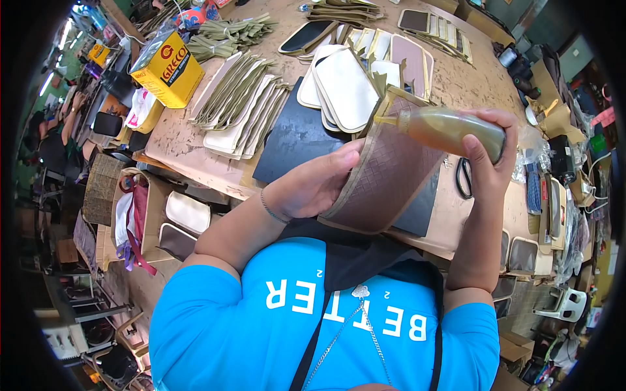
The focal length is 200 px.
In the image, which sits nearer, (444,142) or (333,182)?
(444,142)

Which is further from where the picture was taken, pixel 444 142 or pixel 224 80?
pixel 224 80

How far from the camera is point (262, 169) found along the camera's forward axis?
1.406 ft

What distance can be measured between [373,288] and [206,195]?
1.245 meters

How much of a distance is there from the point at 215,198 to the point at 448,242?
1.241 meters

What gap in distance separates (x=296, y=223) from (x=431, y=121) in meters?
0.339

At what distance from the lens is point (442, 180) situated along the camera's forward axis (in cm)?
43.1

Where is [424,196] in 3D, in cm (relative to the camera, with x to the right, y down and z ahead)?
(23.5, 0.7, 40.3)

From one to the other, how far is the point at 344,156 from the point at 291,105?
0.325m

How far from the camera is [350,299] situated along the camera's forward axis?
8.63 inches

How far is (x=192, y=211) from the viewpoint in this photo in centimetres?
61.4

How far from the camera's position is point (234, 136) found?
1.378 feet

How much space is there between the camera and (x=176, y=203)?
0.627m

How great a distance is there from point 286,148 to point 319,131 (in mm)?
83

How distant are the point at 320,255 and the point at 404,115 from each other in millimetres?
205

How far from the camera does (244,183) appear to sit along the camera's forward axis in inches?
17.47

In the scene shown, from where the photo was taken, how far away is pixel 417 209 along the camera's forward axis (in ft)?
1.303

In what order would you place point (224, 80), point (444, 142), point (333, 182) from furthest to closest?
point (224, 80), point (333, 182), point (444, 142)

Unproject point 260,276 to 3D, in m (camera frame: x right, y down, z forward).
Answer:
(-0.077, 0.110, 0.241)

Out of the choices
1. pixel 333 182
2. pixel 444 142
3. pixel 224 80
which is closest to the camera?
pixel 444 142

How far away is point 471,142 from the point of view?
0.497ft

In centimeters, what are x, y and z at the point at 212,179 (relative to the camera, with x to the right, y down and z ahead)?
(-27.3, -3.5, 46.3)
